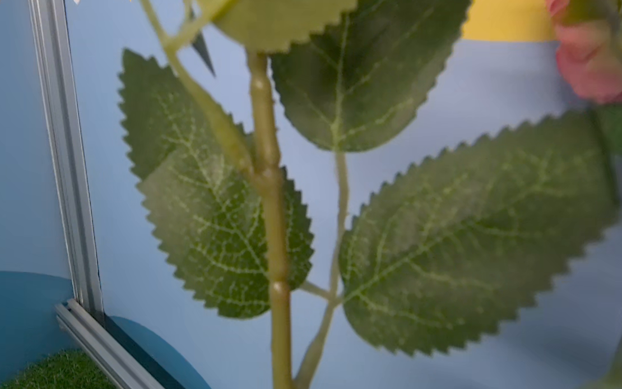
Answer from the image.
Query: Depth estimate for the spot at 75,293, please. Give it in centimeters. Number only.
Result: 59.1
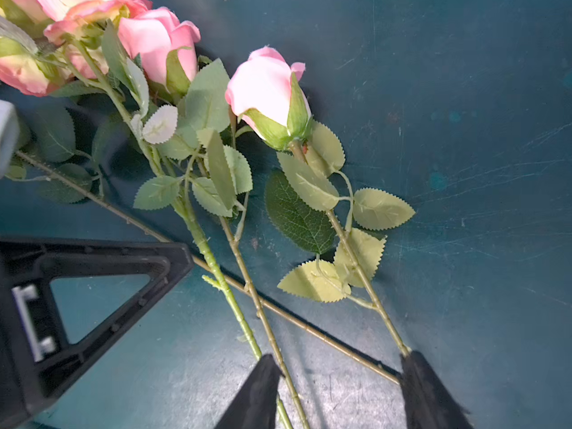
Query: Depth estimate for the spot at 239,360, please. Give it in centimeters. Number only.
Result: 23.2
